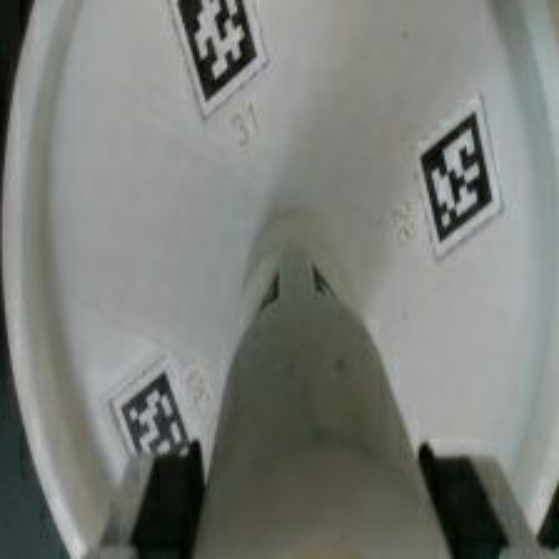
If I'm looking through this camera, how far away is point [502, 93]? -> 13.5 centimetres
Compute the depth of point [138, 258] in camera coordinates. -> 14.7 centimetres
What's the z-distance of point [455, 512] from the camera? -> 7.4 centimetres
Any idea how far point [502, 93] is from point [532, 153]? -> 1.6 centimetres
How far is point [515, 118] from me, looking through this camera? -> 13.6 centimetres
